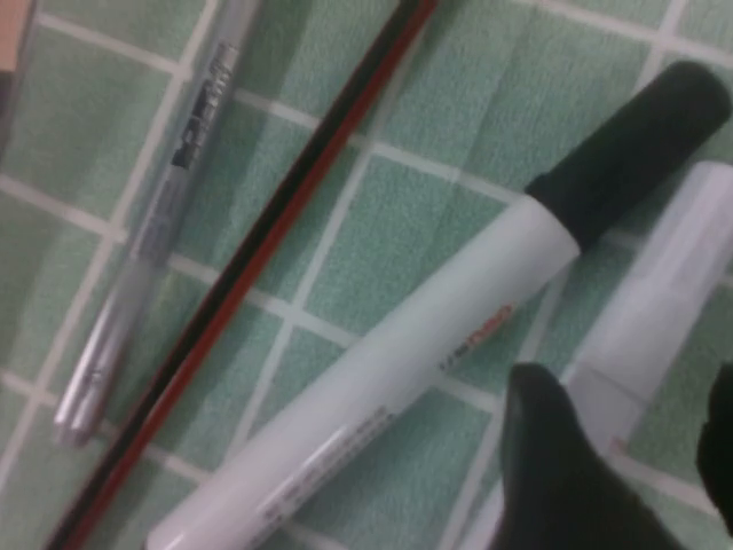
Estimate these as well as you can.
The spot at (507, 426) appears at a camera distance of 0.116 metres.
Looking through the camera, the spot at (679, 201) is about 0.132 metres away.
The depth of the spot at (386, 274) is 0.148 metres.
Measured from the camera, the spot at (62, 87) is 0.166 metres away.
